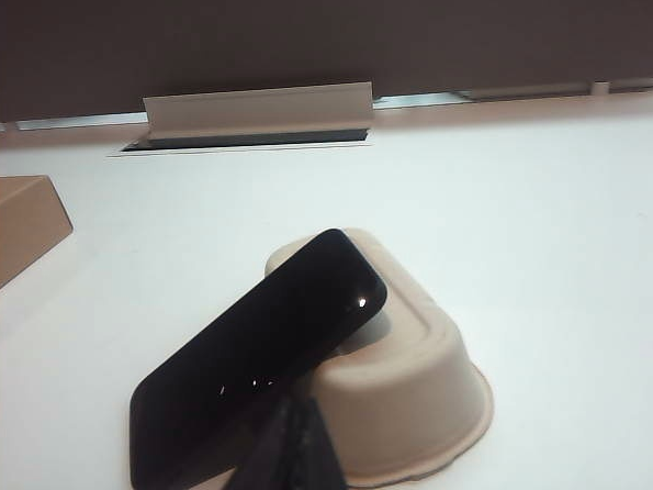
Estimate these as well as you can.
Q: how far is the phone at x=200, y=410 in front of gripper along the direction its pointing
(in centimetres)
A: 10.6 cm in the pointing direction.
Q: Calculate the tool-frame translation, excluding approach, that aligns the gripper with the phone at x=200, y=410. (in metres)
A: Move 0.069 m left and 0.134 m down.
